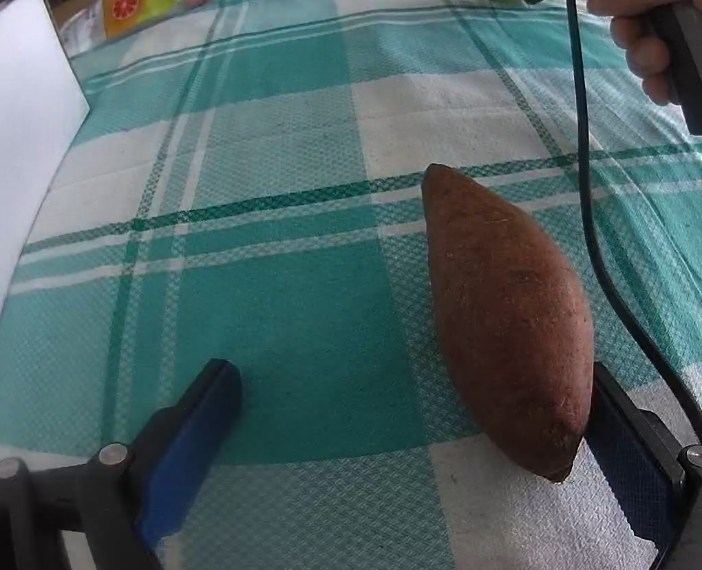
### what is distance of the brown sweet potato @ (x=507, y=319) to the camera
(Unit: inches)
3 in

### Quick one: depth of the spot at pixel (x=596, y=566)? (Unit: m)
0.08 m

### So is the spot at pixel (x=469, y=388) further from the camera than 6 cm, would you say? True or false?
true

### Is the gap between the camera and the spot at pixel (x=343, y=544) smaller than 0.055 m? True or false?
false

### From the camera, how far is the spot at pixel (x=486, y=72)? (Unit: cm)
19 cm

